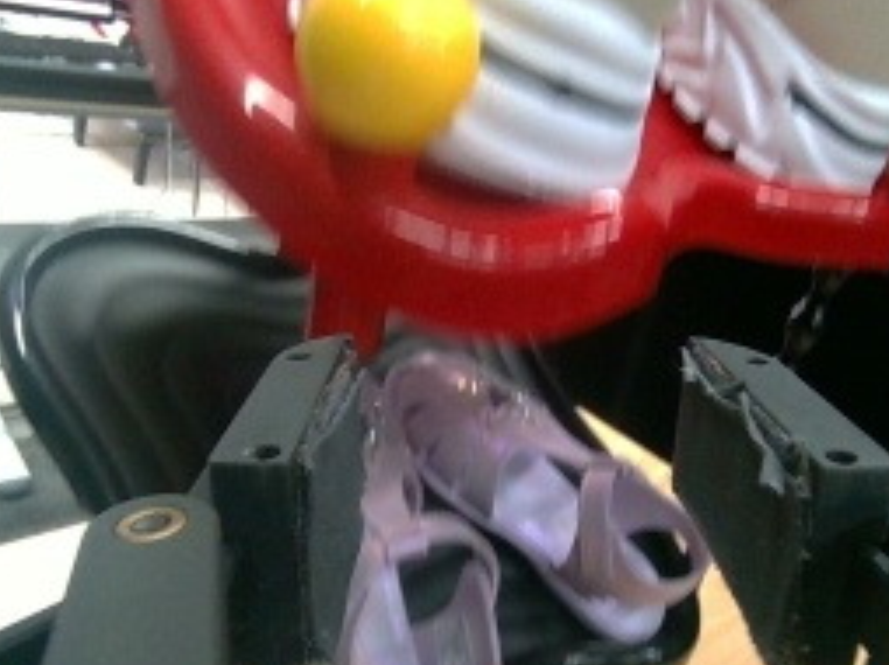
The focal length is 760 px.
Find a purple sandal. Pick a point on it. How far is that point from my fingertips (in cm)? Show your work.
Where the fingertips would meet: at (505, 376), depth ≈ 10.8 cm
Purple sandal: at (540, 488), depth ≈ 36.4 cm
Forward = object depth − fingertip depth = 36.4 − 10.8 = 25.6 cm
Right of the fingertips ≈ 2.8 cm
Down from the fingertips ≈ 4.2 cm
Distance = √(forward² + right² + down²) = √(25.6² + 2.8² + 4.2²) = 26.1 cm
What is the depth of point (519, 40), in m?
0.14
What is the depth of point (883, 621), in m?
0.07
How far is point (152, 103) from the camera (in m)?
0.99
